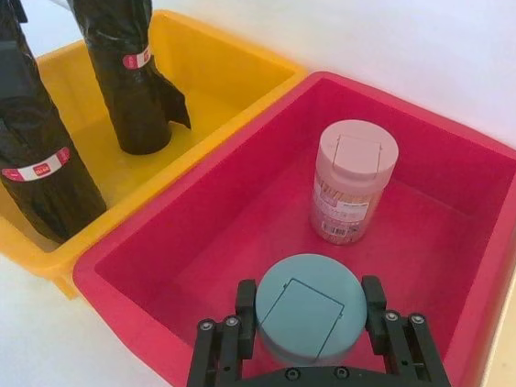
The estimate for the length of the pink jar at [353, 185] is 3.5 inches.
The real-world width of the pink jar at [353, 185] is close to 1.8 inches.
The flapped roll at [128, 84] is at a depth of 10.4 inches.
In this image, the depth of the grey-lidded jar at [302, 309] is roughly 6.0 inches.
